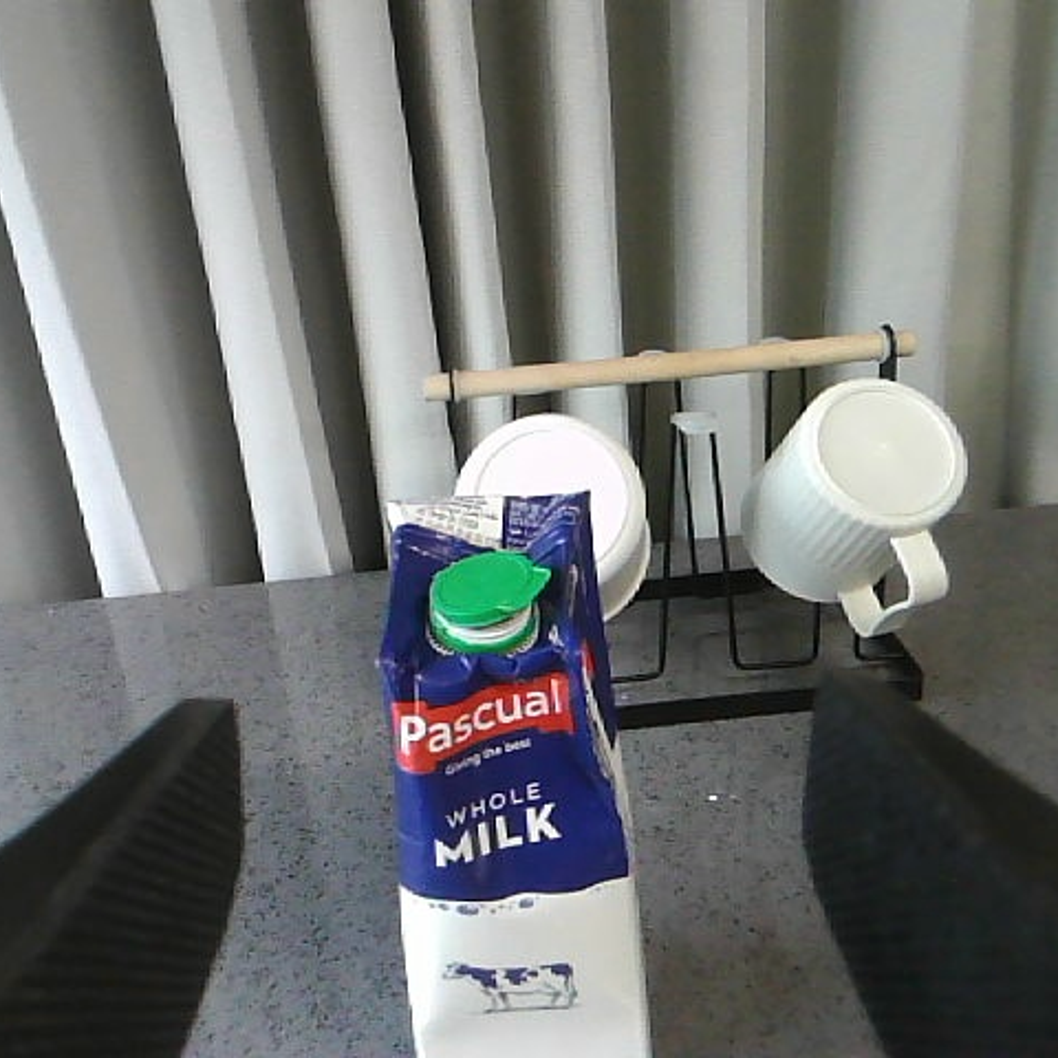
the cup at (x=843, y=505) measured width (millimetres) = 78
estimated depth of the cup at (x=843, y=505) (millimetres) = 463
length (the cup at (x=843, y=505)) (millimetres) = 114
